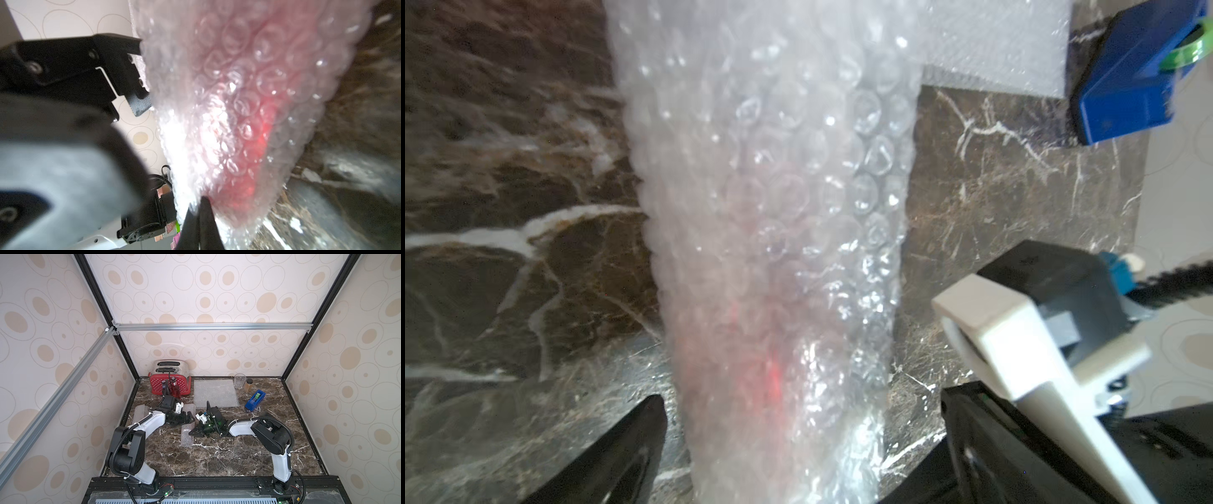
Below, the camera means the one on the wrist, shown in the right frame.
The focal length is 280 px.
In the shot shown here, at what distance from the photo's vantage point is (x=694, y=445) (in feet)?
0.412

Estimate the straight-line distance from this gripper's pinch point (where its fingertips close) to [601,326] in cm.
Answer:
8.8

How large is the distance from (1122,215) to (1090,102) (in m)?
0.270

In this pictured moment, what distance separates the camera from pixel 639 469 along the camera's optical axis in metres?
0.082

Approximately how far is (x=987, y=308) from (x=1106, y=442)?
0.180ft

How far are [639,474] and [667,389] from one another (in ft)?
0.165

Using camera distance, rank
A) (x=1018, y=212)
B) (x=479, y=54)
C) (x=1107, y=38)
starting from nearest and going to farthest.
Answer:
(x=479, y=54) < (x=1018, y=212) < (x=1107, y=38)

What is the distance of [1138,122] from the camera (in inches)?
11.17

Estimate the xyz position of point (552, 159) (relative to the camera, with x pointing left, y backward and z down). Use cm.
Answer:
(9.1, -10.1, -3.1)

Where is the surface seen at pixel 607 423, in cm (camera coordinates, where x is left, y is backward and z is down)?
(8.4, -11.9, 6.8)

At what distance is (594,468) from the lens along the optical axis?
6.5 cm

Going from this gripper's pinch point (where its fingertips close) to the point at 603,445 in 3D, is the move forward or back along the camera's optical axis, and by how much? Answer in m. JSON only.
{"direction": "back", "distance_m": 0.023}

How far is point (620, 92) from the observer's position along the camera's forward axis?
0.356 ft

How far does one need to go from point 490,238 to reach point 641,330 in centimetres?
5.7

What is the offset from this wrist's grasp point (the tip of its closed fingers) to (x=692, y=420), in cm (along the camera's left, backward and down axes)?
(5.0, -2.9, 1.9)

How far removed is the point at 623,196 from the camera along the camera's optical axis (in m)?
0.113

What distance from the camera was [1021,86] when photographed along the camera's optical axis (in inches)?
9.37

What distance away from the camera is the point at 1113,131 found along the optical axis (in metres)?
0.301

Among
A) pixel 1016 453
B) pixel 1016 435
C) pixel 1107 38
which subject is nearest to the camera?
pixel 1016 453

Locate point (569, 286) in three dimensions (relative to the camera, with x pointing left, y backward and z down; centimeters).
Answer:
(9.0, -10.8, 1.2)

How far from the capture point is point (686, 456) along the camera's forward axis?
0.138m

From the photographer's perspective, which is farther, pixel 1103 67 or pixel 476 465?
pixel 1103 67

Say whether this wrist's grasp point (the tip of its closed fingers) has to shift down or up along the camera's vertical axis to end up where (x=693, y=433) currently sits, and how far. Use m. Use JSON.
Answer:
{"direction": "down", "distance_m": 0.025}

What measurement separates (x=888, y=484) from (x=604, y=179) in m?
0.269

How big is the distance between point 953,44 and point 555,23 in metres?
0.219

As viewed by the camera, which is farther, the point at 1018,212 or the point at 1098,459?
the point at 1018,212

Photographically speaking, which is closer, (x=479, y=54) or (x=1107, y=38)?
(x=479, y=54)
